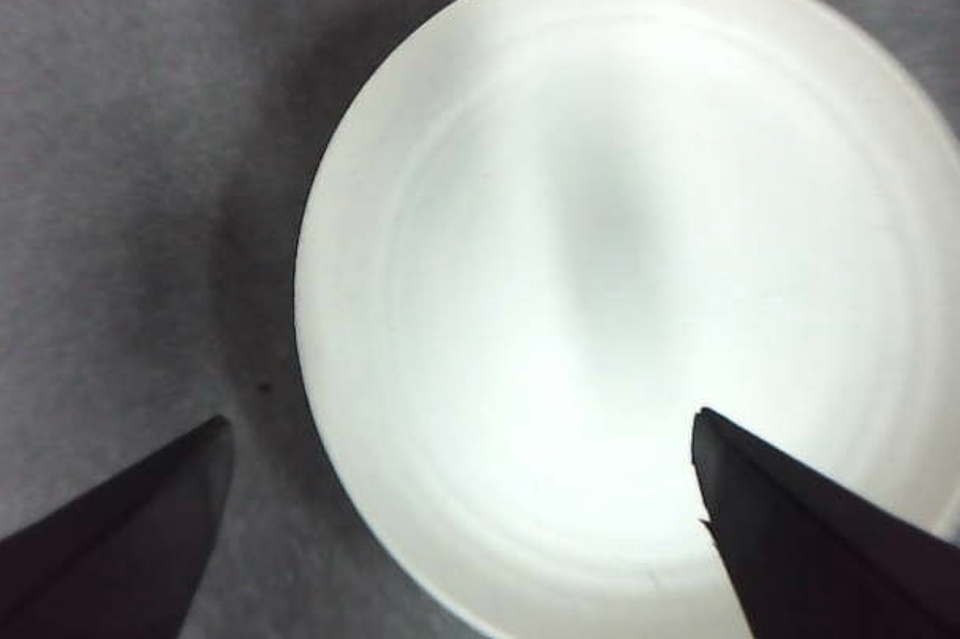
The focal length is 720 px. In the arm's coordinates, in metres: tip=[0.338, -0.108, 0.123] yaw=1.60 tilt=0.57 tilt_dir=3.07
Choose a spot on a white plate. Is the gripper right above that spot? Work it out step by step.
White plate: pixel (638, 189)
Going straight down, the gripper lands at: (450, 425)
Error right in the image ≈ 0.060 m
Error up in the image ≈ 0.072 m
Image right, in the arm's axes = (cos(yaw), sin(yaw)) = (cos(1.60), sin(1.60)) = (-0.029, 1.000)
Image up, in the arm's axes = (-sin(yaw), cos(yaw)) = (-1.000, -0.029)
Move = error right * image right + error up * image up = 0.060 * (-0.029, 1.000) + 0.072 * (-1.000, -0.029) = (-0.074, 0.058) m
New position = tip + move = (0.338, -0.108) + (-0.074, 0.058) = (0.264, -0.050) m
Distance to move = sqrt((-0.074)^2 + 0.058^2) = 0.094 m
Lined up (within 0.02 m)? 0.094 >= 0.02, so no
